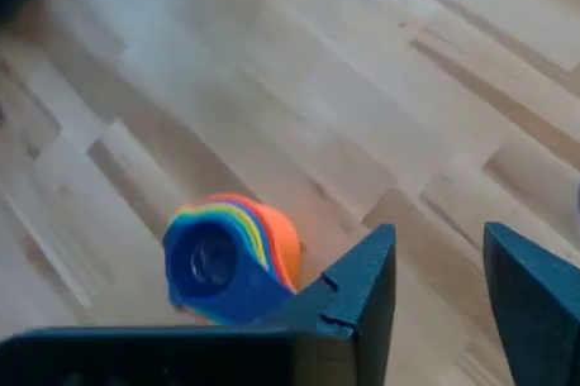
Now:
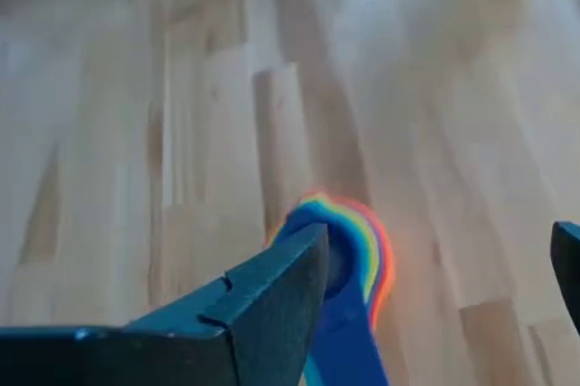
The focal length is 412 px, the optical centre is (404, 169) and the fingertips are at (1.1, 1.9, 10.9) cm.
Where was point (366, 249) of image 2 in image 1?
[240, 225]
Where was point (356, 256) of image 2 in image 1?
[232, 233]
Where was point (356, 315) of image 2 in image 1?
[261, 278]
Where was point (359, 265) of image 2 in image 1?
[239, 239]
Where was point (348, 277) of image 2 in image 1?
[238, 254]
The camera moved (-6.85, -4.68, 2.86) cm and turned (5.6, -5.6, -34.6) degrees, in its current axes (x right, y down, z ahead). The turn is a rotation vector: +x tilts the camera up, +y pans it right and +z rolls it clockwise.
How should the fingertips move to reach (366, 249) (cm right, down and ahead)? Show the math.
Same point in image 1: (240, 225)
Lens distortion: small
Without the rotation = (240, 225) rotated by (-5.6, 5.6, 34.6) degrees = (268, 172)
Parallax in x = 268 - 366 = -98 px
Pixels from centre = 268 - 404 = -136 px
Depth = (focal length * move right - pixels from centre * move ahead) / parallax = (412 * (-6.85) - (-136) * 2.86) / (-98) = (-2822.2 - (-388.96)) / (-98) = -2433.24 / (-98) = 24.8 cm
Right of the camera = (x - centre x) * depth / focal length = (366 - 404) * 24.8 / 412 = -2.3 cm
Down from the camera = (y - centre y) * depth / focal length = (249 - 169) * 24.8 / 412 = 4.8 cm
From the fingertips = (right, down, depth) - fingertips = (-2.3, 4.8, 24.8) - (1.1, 1.9, 10.9) = (-3.4, 2.9, 13.9) cm
Between the fingers? no
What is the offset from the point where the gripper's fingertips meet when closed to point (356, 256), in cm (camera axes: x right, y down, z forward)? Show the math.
Same point in image 1: (232, 233)
Lens distortion: small
Without the rotation = (232, 233) rotated by (-5.6, 5.6, 34.6) degrees = (257, 174)
Parallax in x = 257 - 356 = -99 px
Pixels from centre = 257 - 404 = -147 px
Depth = (focal length * move right - pixels from centre * move ahead) / parallax = (412 * (-6.85) - (-147) * 2.86) / (-99) = (-2822.2 - (-420.42)) / (-99) = -2401.78 / (-99) = 24.3 cm
Right of the camera = (x - centre x) * depth / focal length = (356 - 404) * 24.3 / 412 = -2.8 cm
Down from the camera = (y - centre y) * depth / focal length = (256 - 169) * 24.3 / 412 = 5.1 cm
From the fingertips = (right, down, depth) - fingertips = (-2.8, 5.1, 24.3) - (1.1, 1.9, 10.9) = (-3.9, 3.2, 13.4) cm
Between the fingers? no
